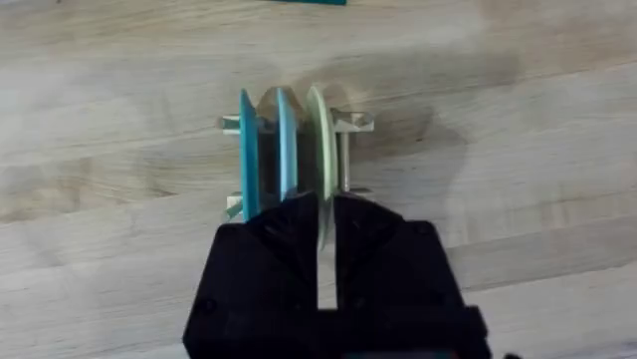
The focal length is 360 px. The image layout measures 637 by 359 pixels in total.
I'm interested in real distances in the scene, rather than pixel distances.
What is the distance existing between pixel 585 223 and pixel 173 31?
1.329 ft

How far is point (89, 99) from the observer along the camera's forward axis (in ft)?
1.026

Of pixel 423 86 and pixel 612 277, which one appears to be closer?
pixel 423 86

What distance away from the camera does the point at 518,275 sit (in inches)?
13.28

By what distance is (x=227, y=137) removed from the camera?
1.045 feet

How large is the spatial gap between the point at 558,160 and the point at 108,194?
0.403 meters

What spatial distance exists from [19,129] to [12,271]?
0.128 m

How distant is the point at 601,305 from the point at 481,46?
267mm

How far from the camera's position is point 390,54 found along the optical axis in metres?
0.315

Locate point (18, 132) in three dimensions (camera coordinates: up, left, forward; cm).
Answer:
(3.7, 26.3, 31.4)

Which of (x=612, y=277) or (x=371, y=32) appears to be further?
(x=612, y=277)

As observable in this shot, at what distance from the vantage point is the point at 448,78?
0.318 metres

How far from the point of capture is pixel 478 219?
0.331 m

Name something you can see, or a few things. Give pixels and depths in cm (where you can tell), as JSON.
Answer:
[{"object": "teal plate", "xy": [247, 150]}, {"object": "small wooden dish rack", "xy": [350, 124], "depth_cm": 30.2}, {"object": "pale yellow plate", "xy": [318, 140]}, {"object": "light blue plate", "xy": [287, 135]}]

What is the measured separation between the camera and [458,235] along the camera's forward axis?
0.332 metres

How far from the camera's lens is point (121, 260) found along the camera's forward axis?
0.328 metres

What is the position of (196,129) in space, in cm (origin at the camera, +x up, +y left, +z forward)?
(3.9, 11.0, 31.7)
